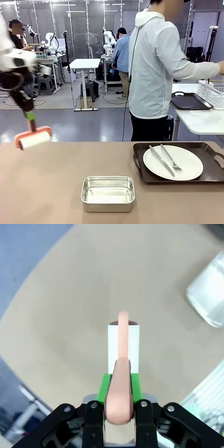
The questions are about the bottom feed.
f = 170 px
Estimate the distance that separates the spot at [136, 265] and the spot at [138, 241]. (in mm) 70
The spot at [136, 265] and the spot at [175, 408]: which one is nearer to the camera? spot at [175, 408]
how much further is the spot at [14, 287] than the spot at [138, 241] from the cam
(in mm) 931
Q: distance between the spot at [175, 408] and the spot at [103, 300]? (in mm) 366
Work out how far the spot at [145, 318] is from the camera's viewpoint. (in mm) 430
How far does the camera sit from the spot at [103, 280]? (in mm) 424
